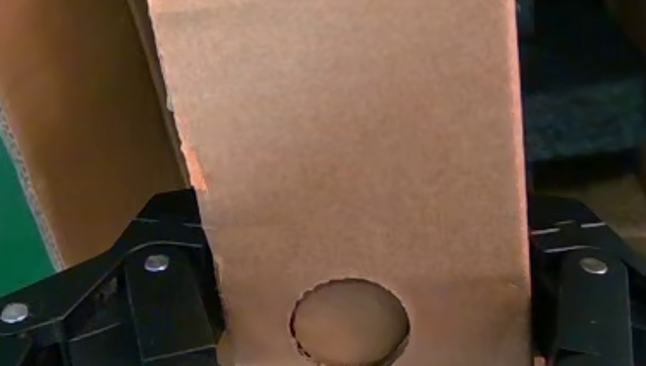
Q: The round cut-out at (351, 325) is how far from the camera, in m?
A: 0.136
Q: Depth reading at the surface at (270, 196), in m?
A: 0.126
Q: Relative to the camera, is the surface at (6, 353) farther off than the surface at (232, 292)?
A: no
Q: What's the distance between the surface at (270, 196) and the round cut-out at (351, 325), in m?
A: 0.029
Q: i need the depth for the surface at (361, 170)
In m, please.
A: 0.123
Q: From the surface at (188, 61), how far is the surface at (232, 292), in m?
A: 0.043
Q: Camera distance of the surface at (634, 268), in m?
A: 0.129
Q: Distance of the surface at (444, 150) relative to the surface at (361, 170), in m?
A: 0.014
